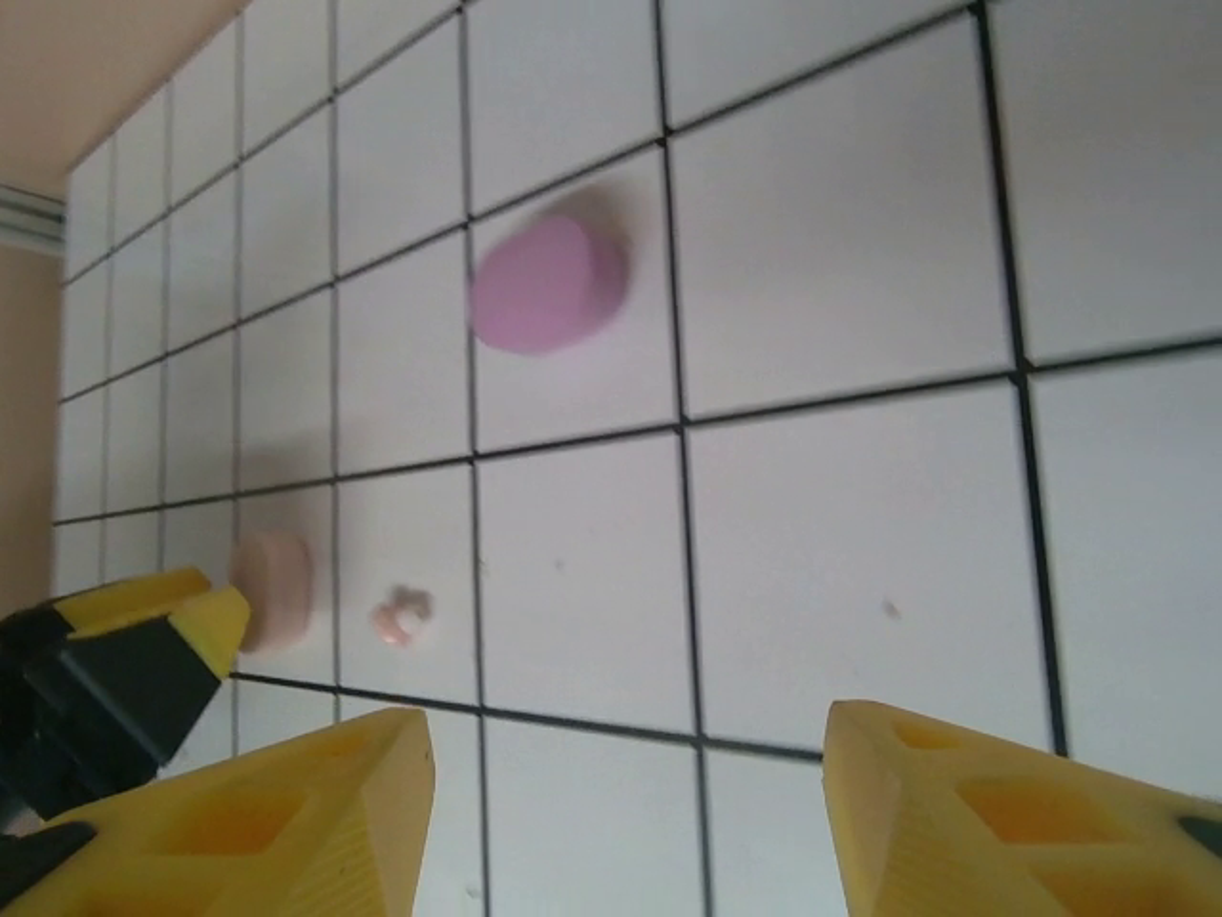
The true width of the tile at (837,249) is 9.4 cm.
